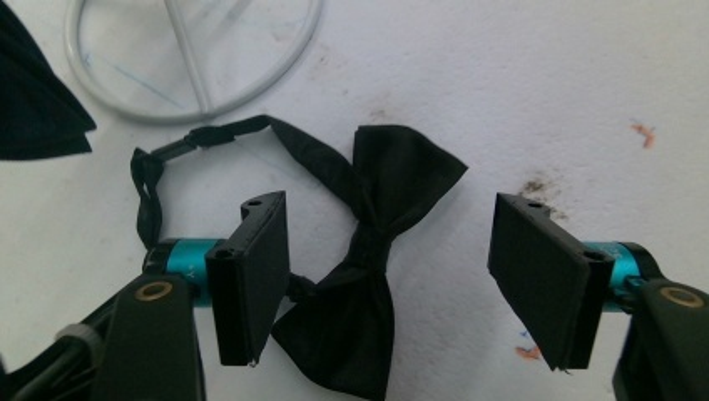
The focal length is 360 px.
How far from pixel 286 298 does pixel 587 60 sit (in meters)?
0.164

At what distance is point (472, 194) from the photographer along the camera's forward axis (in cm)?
15.0

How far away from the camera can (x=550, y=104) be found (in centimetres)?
15.5

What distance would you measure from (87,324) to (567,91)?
180 mm

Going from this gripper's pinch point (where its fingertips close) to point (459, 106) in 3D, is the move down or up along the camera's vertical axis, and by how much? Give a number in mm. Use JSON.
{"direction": "up", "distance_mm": 49}

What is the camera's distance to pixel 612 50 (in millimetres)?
157

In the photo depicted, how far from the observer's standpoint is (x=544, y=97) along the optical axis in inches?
6.13

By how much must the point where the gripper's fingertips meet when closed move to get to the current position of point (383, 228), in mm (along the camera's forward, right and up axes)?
(33, 2, -4)

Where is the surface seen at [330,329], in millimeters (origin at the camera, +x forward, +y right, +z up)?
(139, -9, -50)

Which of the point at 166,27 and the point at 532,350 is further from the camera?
the point at 166,27

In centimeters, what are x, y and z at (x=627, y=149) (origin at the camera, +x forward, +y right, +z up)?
(14.7, 11.1, 2.1)

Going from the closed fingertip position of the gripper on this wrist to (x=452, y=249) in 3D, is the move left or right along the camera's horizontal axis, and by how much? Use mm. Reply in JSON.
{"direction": "right", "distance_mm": 29}

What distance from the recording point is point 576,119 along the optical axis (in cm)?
15.2

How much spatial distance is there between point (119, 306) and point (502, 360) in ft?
0.415

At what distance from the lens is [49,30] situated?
195mm

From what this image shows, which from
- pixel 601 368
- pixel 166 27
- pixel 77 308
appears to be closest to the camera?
pixel 601 368

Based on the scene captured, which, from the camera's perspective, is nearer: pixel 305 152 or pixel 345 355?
pixel 345 355

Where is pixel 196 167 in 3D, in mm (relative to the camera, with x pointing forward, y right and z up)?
(167, -73, 15)

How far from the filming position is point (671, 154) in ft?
0.473

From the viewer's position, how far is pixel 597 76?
6.10 inches

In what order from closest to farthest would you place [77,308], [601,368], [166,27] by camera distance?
[601,368], [77,308], [166,27]

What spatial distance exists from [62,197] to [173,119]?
0.065 meters

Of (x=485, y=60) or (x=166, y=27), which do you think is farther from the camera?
(x=166, y=27)

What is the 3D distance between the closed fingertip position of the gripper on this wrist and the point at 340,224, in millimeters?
43

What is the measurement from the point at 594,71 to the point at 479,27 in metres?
0.053

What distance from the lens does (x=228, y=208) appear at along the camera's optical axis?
16.1 centimetres

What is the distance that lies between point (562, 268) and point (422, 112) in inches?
4.08
